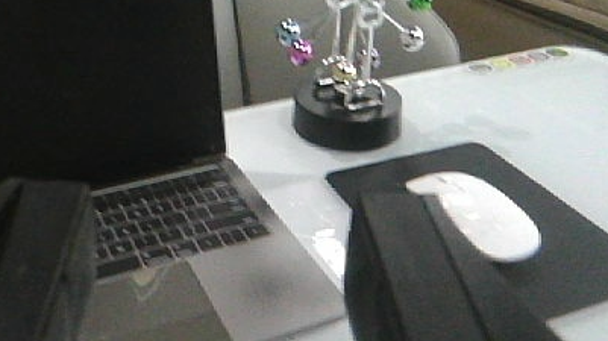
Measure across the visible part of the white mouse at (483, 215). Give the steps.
Physical span ~ 10.2 cm
Edges: (434, 173), (530, 255)
Apparent span = sqrt((530 - 434)**2 + (255 - 173)**2) = 126 px
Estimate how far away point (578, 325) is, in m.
0.482
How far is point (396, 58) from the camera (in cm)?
92.1
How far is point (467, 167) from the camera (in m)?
0.657
